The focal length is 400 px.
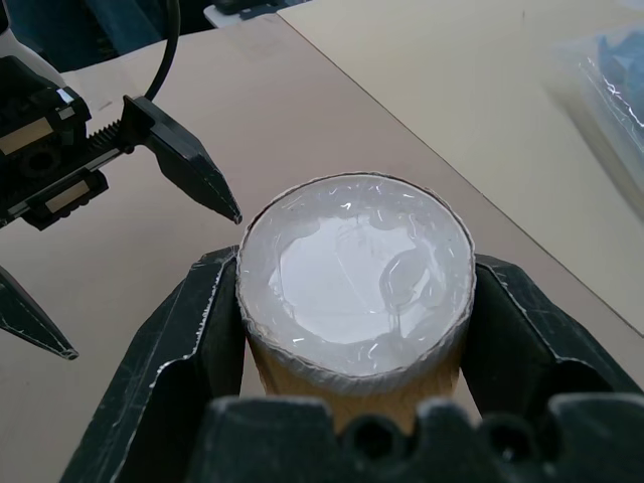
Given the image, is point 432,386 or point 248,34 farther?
point 248,34

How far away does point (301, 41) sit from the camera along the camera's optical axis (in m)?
0.573

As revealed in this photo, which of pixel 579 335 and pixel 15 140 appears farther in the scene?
pixel 15 140

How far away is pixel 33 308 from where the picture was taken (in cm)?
14.8

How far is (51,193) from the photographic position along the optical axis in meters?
0.170

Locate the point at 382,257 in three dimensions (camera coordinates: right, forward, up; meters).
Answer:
(0.014, 0.087, -0.004)

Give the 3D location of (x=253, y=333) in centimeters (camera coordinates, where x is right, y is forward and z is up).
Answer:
(-1.2, 7.7, -1.8)

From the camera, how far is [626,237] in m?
0.319

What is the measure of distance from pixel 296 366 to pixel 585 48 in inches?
18.30

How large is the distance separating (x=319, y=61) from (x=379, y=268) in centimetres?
50.8

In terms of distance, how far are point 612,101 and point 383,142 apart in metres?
0.204

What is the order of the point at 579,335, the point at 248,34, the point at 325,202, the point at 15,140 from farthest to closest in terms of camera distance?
the point at 248,34 → the point at 15,140 → the point at 325,202 → the point at 579,335

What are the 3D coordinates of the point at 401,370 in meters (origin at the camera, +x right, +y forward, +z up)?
(0.015, 0.070, -0.023)

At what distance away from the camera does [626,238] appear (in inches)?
12.53

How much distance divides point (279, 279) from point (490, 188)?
328 mm

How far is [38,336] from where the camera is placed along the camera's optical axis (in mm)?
143

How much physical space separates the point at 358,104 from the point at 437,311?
1.385ft

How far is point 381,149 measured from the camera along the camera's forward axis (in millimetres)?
406

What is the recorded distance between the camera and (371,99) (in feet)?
1.523

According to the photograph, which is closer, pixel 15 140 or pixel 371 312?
pixel 371 312

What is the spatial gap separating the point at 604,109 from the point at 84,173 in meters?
0.415

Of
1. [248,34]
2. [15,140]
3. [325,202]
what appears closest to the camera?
[325,202]

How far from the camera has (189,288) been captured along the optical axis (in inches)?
3.00
